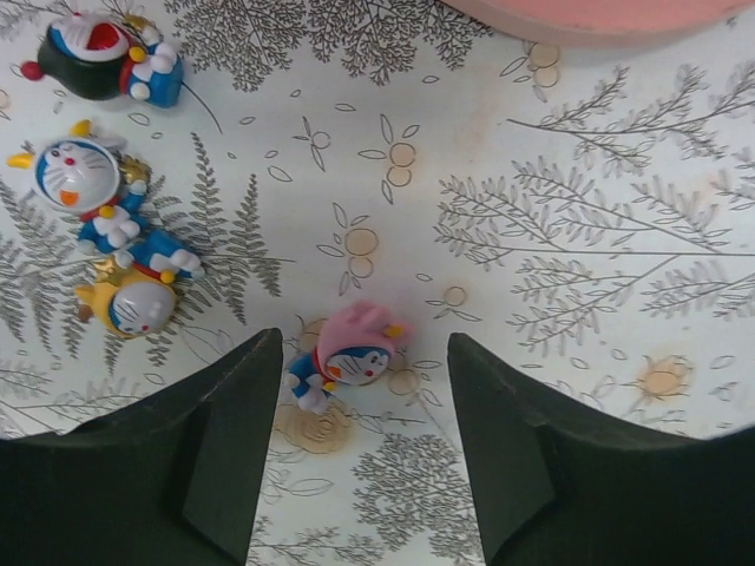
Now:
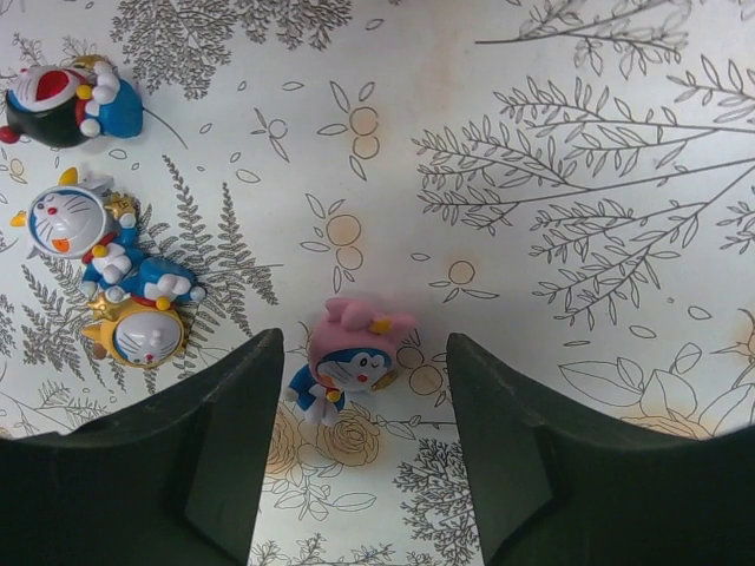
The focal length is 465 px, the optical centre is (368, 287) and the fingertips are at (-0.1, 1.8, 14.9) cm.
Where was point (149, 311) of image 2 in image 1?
[152, 282]
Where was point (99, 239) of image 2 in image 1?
[108, 200]
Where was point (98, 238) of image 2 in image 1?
[107, 199]
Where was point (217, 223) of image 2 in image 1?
[235, 210]
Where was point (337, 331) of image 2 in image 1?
[354, 330]
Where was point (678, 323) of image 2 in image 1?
[604, 360]
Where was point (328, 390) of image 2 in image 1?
[326, 381]
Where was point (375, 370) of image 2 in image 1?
[379, 368]
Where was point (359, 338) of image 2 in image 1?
[372, 338]
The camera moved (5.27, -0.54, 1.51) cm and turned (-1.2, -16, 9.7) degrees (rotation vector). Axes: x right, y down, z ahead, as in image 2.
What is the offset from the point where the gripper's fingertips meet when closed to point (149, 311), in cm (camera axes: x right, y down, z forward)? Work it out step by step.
In image 1: (152, 282)
Lens distortion: small
Without the rotation = (152, 282) rotated by (1.2, 16, -9.7) degrees = (296, 296)
Parallax in x = 296 - 149 = 147 px
Pixels from centre = 296 - 368 = -72 px
Depth = (focal length × move right - pixels from centre × move ahead) / parallax = (465 × 5.27 - (-72) × 1.51) / 147 = (2450.55 - (-108.72)) / 147 = 2559.27 / 147 = 17.4 cm
Right of the camera = (x - centre x) × depth / focal length = (149 - 368) × 17.4 / 465 = -8.2 cm
Down from the camera = (y - centre y) × depth / focal length = (311 - 287) × 17.4 / 465 = 0.9 cm
Offset = (right, down, depth) - fingertips = (-8.2, 0.9, 17.4) - (-0.1, 1.8, 14.9) = (-8.1, -0.9, 2.5) cm
Between the fingers? no
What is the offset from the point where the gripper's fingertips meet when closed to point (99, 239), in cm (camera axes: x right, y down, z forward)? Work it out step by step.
In image 1: (108, 200)
Lens distortion: small
Without the rotation = (108, 200) rotated by (1.2, 16, -9.7) degrees = (248, 230)
Parallax in x = 248 - 99 = 149 px
Pixels from centre = 248 - 368 = -120 px
Depth = (focal length × move right - pixels from centre × move ahead) / parallax = (465 × 5.27 - (-120) × 1.51) / 149 = (2450.55 - (-181.2)) / 149 = 2631.75 / 149 = 17.7 cm
Right of the camera ≈ -10.4 cm
Down from the camera ≈ -1.8 cm
Offset = (right, down, depth) - fingertips = (-10.4, -1.8, 17.7) - (-0.1, 1.8, 14.9) = (-10.3, -3.6, 2.8) cm
Between the fingers? no
